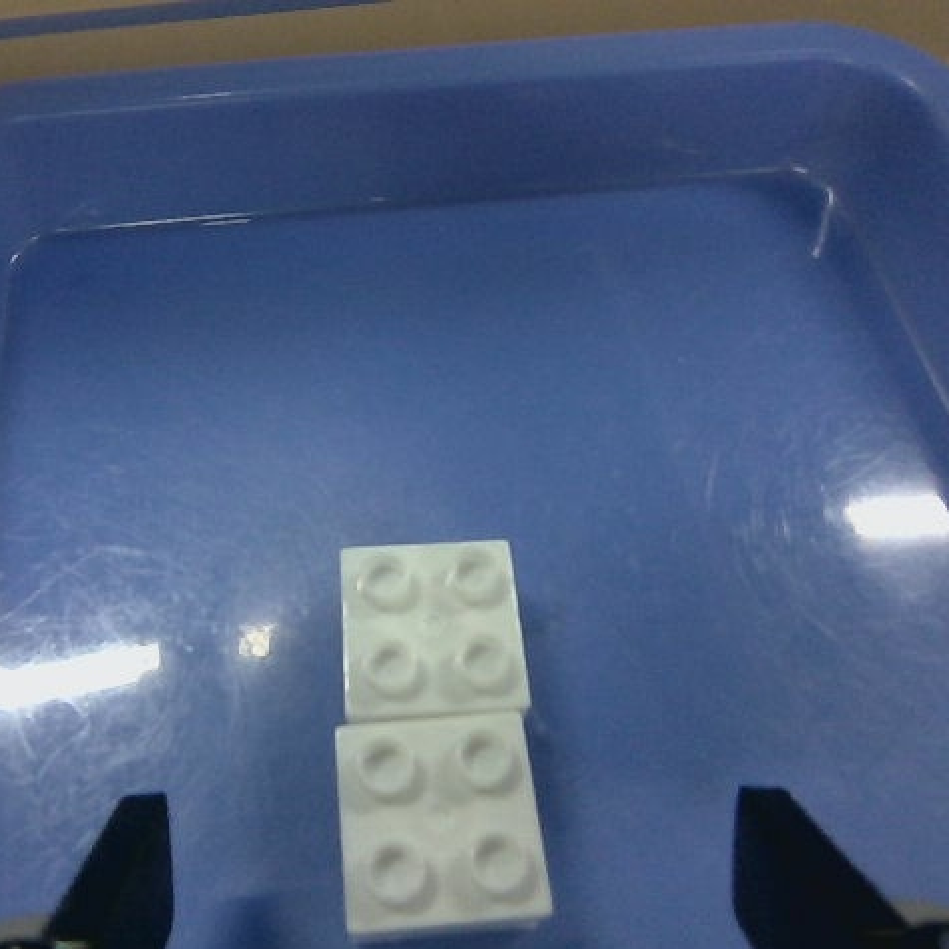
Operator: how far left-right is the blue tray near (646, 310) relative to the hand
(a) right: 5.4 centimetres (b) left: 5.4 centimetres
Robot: a
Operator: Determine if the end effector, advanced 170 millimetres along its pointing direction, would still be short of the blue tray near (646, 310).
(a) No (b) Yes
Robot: a
